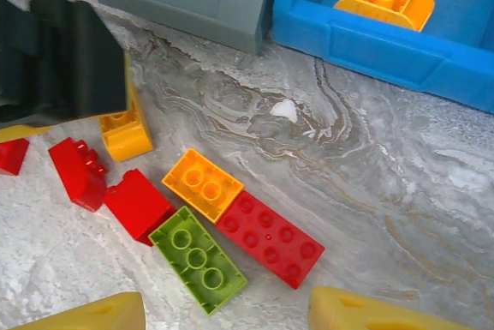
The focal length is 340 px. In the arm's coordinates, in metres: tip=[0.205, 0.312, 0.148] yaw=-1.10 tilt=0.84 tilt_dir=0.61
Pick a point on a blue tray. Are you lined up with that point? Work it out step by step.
Blue tray: pixel (446, 60)
Spot straight below the gripper: (258, 309)
Offset right in the image ≈ 0.123 m
Offset up in the image ≈ 0.134 m
Image right, in the arm's axes = (cos(yaw), sin(yaw)) = (cos(-1.10), sin(-1.10)) = (0.454, -0.891)
Image up, in the arm's axes = (-sin(yaw), cos(yaw)) = (0.891, 0.454)
Move = offset right × image right + offset up × image up = 0.123 × (0.454, -0.891) + 0.134 × (0.891, 0.454) = (0.175, -0.049) m
New position = tip + move = (0.205, 0.312) + (0.175, -0.049) = (0.380, 0.263) m
Distance to move = √(0.175² + (-0.049)²) = 0.182 m
Lined up (within 0.02 m)? 0.182 ≥ 0.02, so no
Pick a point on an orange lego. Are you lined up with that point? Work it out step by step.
Orange lego: pixel (197, 180)
Spot straight below the gripper: (258, 309)
Offset right in the image ≈ -0.035 m
Offset up in the image ≈ 0.082 m
Image right, in the arm's axes = (cos(yaw), sin(yaw)) = (cos(-1.10), sin(-1.10)) = (0.454, -0.891)
Image up, in the arm's axes = (-sin(yaw), cos(yaw)) = (0.891, 0.454)
Move = offset right × image right + offset up × image up = -0.035 × (0.454, -0.891) + 0.082 × (0.891, 0.454) = (0.057, 0.068) m
New position = tip + move = (0.205, 0.312) + (0.057, 0.068) = (0.262, 0.380) m
Distance to move = √(0.057² + 0.068²) = 0.089 m
Lined up (within 0.02 m)? 0.089 ≥ 0.02, so no
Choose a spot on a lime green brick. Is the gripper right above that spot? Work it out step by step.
Lime green brick: pixel (208, 273)
Spot straight below the gripper: (258, 309)
Offset right in the image ≈ -0.028 m
Offset up in the image ≈ 0.021 m
Image right, in the arm's axes = (cos(yaw), sin(yaw)) = (cos(-1.10), sin(-1.10)) = (0.454, -0.891)
Image up, in the arm's axes = (-sin(yaw), cos(yaw)) = (0.891, 0.454)
Move = offset right × image right + offset up × image up = -0.028 × (0.454, -0.891) + 0.021 × (0.891, 0.454) = (0.006, 0.034) m
New position = tip + move = (0.205, 0.312) + (0.006, 0.034) = (0.211, 0.346) m
Distance to move = √(0.006² + 0.034²) = 0.035 m
Lined up (within 0.02 m)? 0.035 ≥ 0.02, so no
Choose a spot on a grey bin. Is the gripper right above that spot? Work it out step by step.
Grey bin: pixel (229, 15)
Spot straight below the gripper: (258, 309)
Offset right in the image ≈ -0.005 m
Offset up in the image ≈ 0.191 m
Image right, in the arm's axes = (cos(yaw), sin(yaw)) = (cos(-1.10), sin(-1.10)) = (0.454, -0.891)
Image up, in the arm's axes = (-sin(yaw), cos(yaw)) = (0.891, 0.454)
Move = offset right × image right + offset up × image up = -0.005 × (0.454, -0.891) + 0.191 × (0.891, 0.454) = (0.168, 0.091) m
New position = tip + move = (0.205, 0.312) + (0.168, 0.091) = (0.373, 0.403) m
Distance to move = √(0.168² + 0.091²) = 0.191 m
Lined up (within 0.02 m)? 0.191 ≥ 0.02, so no
